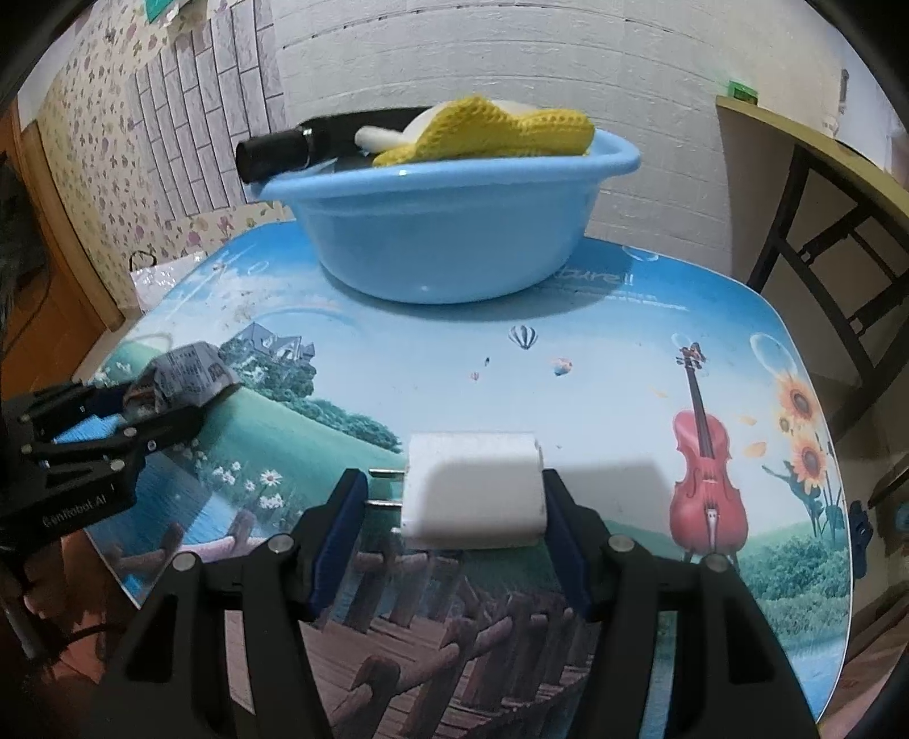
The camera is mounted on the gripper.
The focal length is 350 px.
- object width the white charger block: 4.4 centimetres.
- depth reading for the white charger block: 10.4 centimetres.
